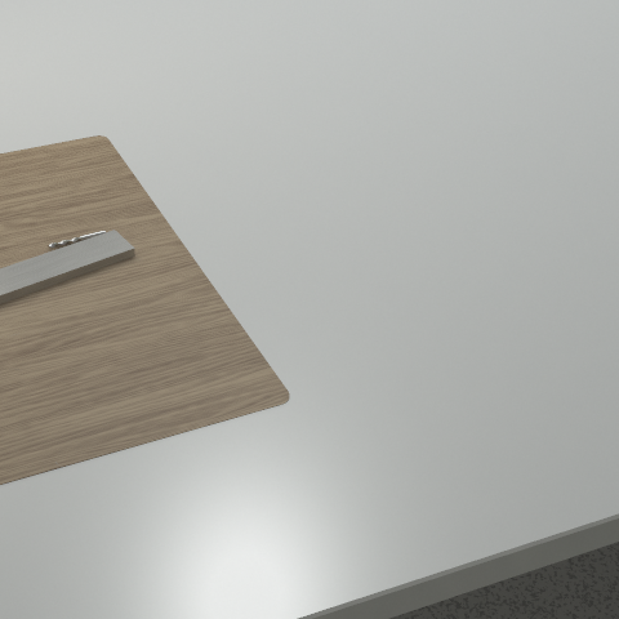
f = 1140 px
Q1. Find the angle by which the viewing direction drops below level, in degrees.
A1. 37

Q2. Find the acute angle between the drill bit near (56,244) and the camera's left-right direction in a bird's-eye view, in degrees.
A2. 29

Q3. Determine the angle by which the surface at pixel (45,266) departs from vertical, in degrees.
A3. 90

